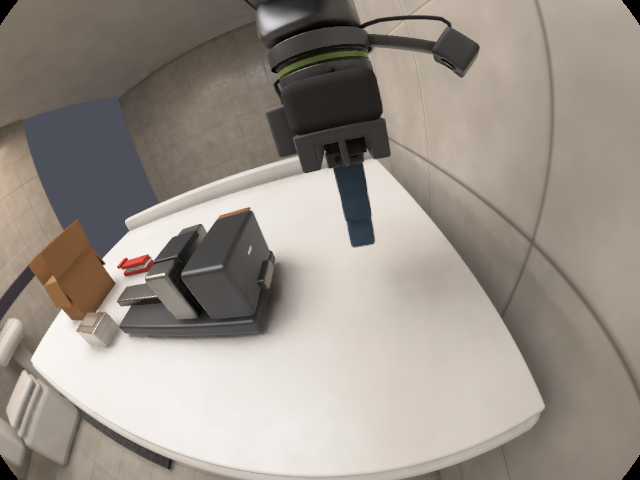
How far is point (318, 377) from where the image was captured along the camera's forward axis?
180 mm

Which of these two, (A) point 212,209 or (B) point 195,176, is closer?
(A) point 212,209

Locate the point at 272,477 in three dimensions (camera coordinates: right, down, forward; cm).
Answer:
(-3.8, 18.8, 11.2)

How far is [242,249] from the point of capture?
23.0 centimetres

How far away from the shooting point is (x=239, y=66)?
8.319ft

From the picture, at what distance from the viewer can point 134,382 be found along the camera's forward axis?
189 millimetres

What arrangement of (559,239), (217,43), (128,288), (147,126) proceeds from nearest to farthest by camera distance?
(559,239) < (128,288) < (217,43) < (147,126)

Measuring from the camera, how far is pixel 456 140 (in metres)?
0.295

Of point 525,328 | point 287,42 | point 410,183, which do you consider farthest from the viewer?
point 410,183

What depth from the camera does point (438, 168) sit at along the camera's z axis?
0.391 metres

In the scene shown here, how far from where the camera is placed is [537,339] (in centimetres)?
16.8

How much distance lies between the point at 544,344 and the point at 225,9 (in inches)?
132.46

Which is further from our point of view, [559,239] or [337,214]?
[337,214]

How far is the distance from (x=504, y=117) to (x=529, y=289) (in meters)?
0.197

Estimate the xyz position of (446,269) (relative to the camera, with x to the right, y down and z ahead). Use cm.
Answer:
(14.8, 3.5, 24.4)

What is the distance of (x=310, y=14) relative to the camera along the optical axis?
0.270 feet

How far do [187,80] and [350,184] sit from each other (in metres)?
3.949

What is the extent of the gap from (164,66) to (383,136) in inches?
168.61

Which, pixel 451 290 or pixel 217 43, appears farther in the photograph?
pixel 217 43

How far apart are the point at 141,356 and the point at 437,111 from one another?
595mm

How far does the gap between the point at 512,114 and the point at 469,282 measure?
191mm

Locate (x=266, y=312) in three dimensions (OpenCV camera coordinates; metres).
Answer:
(-0.063, 0.085, 0.259)

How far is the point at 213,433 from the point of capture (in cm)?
14.1
